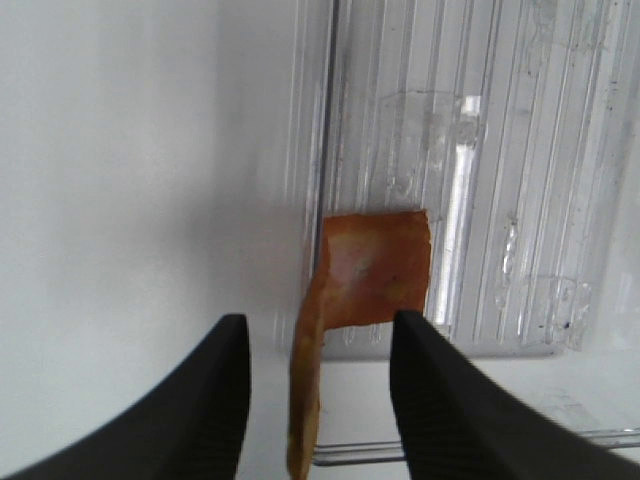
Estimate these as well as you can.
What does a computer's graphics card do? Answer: It produces the images that are shown on the screen.
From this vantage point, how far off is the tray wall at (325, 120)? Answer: ~0.177m
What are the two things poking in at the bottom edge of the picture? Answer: Dark gripper fingers
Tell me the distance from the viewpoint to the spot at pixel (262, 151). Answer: ~0.175m
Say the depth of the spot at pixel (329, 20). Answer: ~0.171m
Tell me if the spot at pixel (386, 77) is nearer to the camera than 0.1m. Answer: no
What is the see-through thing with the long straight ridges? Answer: It looks like a clear plastic tray or container.
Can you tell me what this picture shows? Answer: A close view of a pale surface with a clear ridged plastic container on it, a reddish-brown piece of thin material, and two dark gripper fingers reaching in from the bottom.
